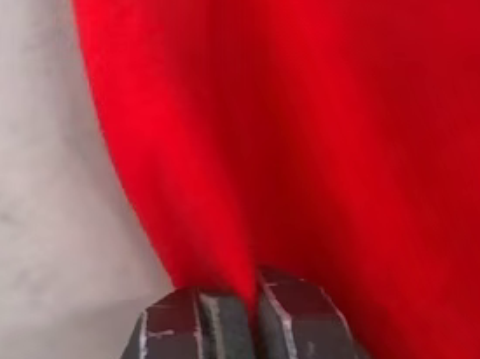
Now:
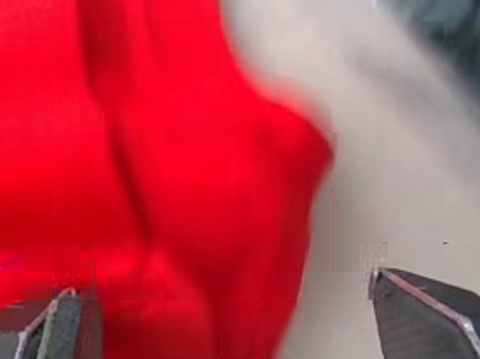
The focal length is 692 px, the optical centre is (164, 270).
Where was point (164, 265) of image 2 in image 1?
moved
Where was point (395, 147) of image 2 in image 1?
out of view
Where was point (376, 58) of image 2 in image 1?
out of view
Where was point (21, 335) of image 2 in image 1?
on the gripper
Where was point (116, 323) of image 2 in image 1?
moved
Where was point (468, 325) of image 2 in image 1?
on the gripper
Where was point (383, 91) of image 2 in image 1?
out of view
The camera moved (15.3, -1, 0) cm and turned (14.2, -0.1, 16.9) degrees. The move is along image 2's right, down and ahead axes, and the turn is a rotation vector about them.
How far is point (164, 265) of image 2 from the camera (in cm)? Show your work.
Match in image 1: it moved, so can't triangulate
Estimated depth ≈ 11.2 cm
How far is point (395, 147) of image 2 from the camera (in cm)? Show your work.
Match in image 1: out of view, so can't triangulate
Estimated depth ≈ 15.0 cm
